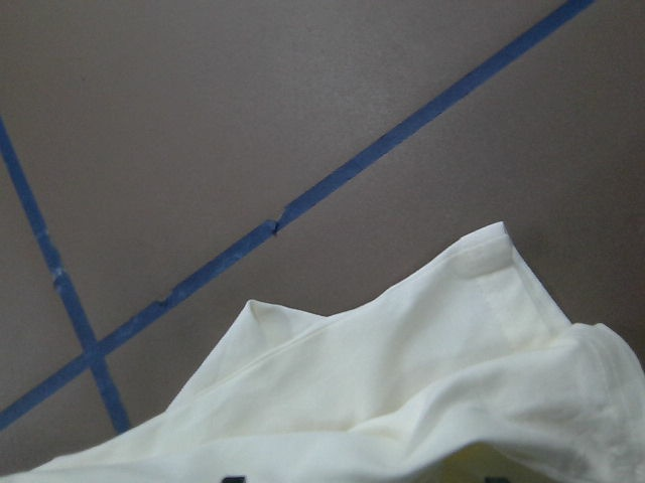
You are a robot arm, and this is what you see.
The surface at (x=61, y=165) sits 31.3 centimetres from the camera.
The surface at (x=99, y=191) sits 29.7 centimetres from the camera.
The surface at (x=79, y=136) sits 31.8 centimetres from the camera.
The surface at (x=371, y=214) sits 24.5 centimetres from the camera.
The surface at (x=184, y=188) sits 28.1 centimetres from the camera.
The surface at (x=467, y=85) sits 25.5 centimetres from the camera.
